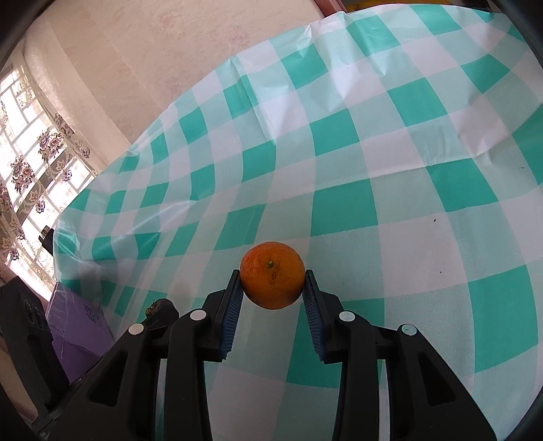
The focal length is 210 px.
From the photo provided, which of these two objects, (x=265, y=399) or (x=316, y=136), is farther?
(x=316, y=136)

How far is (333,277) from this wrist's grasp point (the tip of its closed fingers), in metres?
0.04

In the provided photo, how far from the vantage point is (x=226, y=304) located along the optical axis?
90 mm

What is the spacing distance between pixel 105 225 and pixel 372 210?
1.540 feet

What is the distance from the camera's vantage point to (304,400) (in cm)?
9.1

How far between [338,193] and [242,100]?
0.22 m

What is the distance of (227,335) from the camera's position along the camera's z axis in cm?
7.8

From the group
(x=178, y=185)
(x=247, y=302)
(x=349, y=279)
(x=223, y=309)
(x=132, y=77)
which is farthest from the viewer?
(x=132, y=77)

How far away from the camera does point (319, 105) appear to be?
0.795 feet

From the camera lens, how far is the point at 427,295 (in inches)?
3.74

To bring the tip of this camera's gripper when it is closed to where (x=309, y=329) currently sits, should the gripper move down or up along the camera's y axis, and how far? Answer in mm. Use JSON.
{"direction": "down", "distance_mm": 31}

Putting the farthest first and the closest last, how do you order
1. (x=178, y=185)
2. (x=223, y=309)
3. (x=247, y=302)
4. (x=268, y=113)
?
1. (x=178, y=185)
2. (x=268, y=113)
3. (x=247, y=302)
4. (x=223, y=309)

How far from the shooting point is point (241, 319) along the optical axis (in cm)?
15.3

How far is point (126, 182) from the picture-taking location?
0.39m

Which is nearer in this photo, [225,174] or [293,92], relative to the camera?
[293,92]

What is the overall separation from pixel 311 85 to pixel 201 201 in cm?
24.9

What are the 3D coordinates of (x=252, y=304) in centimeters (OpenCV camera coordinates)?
(-1.6, 6.3, 15.7)

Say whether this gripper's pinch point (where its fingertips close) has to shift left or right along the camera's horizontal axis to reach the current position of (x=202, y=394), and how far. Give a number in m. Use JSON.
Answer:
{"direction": "left", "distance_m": 0.023}

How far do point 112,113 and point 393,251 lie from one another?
0.98 meters

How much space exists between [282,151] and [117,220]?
0.35 meters

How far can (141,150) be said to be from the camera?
16.30 inches

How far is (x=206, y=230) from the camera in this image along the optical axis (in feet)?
0.88

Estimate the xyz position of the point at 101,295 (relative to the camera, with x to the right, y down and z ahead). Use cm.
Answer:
(-38.7, 15.9, 33.3)

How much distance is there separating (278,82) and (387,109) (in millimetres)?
157

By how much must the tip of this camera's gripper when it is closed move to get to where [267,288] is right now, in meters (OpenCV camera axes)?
(-0.004, -0.004, -0.025)

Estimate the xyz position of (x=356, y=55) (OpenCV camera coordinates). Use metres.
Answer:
(0.108, -0.219, 0.187)

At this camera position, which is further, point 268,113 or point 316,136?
point 268,113
